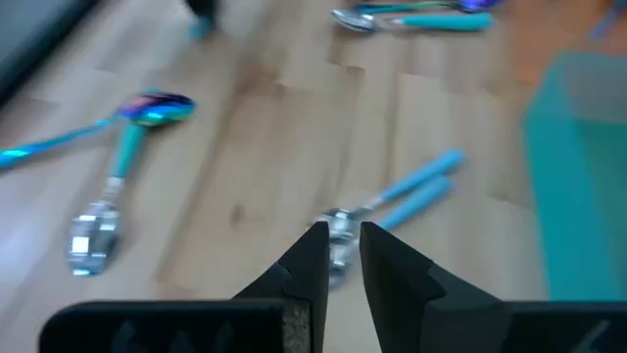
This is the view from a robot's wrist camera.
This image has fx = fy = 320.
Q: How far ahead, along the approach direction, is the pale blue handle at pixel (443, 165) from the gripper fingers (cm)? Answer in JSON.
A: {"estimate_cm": 17.6}
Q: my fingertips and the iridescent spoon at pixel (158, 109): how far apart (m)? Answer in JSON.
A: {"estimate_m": 0.274}
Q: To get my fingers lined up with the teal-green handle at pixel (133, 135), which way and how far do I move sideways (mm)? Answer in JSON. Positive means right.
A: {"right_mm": -186}
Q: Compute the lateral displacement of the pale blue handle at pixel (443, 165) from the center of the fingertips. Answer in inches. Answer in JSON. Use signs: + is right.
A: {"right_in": 4.1}
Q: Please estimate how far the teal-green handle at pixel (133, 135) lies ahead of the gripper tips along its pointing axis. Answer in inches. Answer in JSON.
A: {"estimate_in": 7.9}
